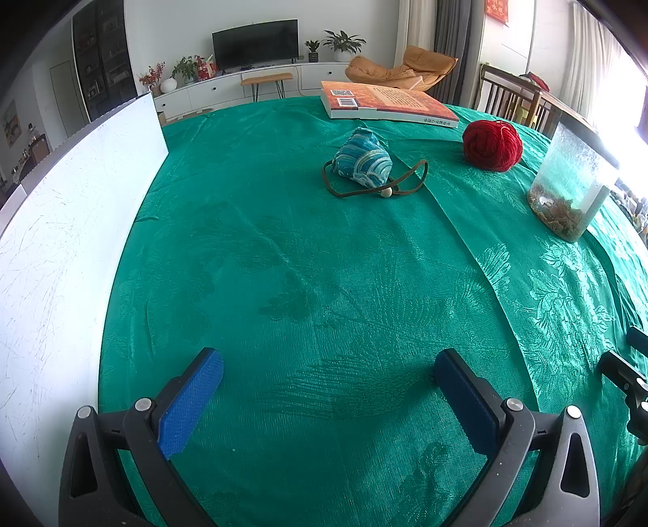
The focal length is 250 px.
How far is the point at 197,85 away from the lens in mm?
1716

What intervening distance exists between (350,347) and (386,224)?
0.303 feet

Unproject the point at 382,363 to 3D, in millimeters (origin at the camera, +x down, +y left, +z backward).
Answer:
(40, -26, -113)

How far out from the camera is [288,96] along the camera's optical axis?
2.044 metres

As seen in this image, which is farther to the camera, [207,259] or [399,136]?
[399,136]

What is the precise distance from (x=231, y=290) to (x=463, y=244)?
157mm

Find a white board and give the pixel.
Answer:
(61, 243)

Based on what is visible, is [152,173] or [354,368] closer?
[354,368]

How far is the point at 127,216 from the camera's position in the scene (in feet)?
0.543

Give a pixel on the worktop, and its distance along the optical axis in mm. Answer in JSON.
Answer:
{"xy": [324, 284], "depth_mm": 139}

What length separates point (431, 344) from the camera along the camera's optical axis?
11.8 cm

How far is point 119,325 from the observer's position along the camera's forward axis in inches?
4.64

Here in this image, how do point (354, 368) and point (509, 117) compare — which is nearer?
point (354, 368)

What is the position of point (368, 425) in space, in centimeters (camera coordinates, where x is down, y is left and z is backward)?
(6.4, -1.8, -9.6)

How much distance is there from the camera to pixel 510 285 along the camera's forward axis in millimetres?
138

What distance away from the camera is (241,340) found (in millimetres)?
119

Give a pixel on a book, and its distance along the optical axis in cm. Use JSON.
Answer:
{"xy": [389, 106], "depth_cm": 29.3}

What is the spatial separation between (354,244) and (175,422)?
0.446ft

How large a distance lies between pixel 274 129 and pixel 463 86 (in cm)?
257.3

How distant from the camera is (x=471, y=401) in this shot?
0.236 ft

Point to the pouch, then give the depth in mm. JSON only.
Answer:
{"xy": [363, 160], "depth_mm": 176}
